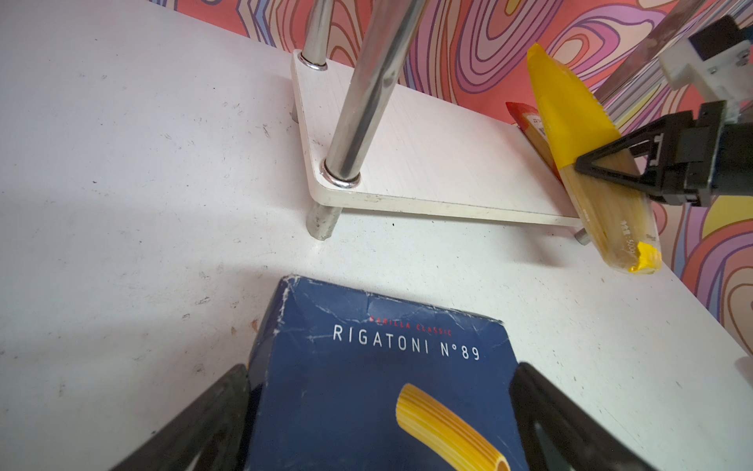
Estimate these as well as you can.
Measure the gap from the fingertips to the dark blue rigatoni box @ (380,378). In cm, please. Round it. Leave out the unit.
3
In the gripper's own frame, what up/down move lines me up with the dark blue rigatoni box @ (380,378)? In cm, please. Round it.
down 2
